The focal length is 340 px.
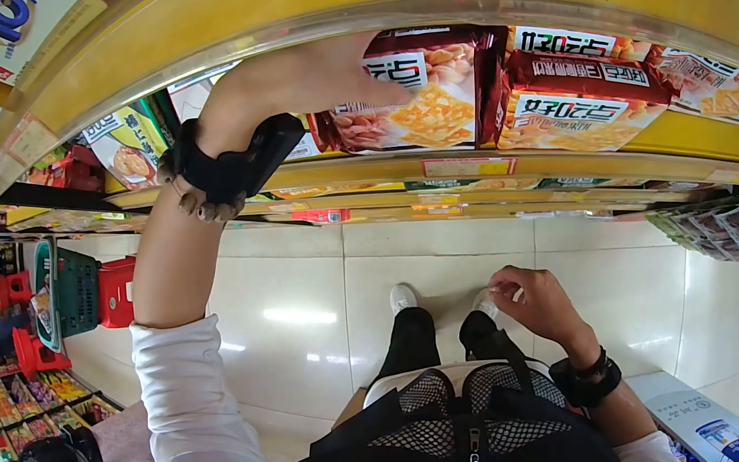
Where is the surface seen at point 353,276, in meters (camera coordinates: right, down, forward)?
(-0.069, 0.189, 1.400)

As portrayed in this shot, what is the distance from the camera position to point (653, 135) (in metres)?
0.25

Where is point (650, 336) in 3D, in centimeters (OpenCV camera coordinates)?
(123.2, 48.6, 106.0)

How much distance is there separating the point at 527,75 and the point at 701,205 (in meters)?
0.66

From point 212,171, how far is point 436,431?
0.904 ft

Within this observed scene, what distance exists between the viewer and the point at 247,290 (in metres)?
1.59

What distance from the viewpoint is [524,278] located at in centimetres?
34.9

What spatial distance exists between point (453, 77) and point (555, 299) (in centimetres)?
25.9

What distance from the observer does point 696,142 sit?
0.23 meters

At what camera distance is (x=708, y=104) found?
19.9cm

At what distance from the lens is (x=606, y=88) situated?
163 mm

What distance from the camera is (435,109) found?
9.79 inches

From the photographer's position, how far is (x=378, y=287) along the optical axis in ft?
4.48

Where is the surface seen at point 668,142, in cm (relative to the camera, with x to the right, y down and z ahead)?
(31.9, -10.0, 24.7)

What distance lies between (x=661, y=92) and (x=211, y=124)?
0.29 metres

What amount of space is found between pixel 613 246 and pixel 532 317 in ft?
3.67

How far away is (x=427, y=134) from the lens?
0.28 m
